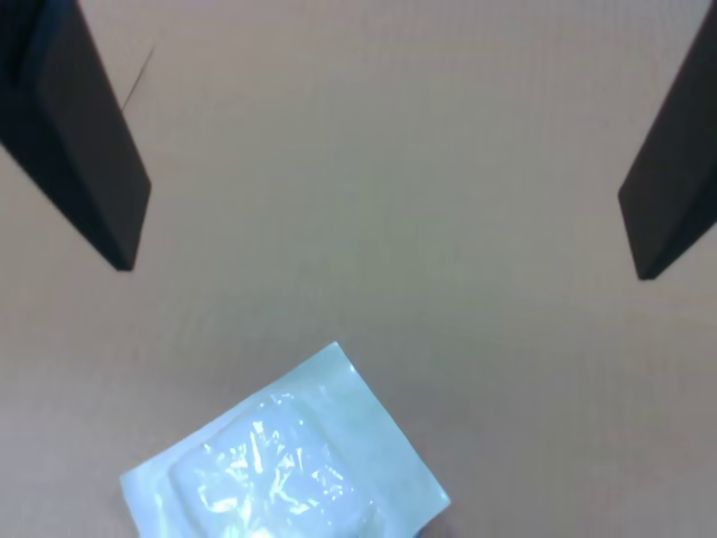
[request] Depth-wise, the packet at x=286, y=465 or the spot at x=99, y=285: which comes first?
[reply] The nearer one is the packet at x=286, y=465.
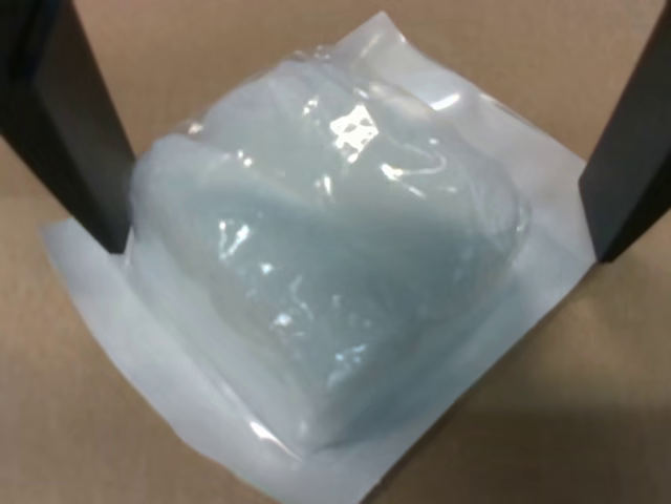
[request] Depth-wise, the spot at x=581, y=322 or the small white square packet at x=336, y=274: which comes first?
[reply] The nearer one is the small white square packet at x=336, y=274.
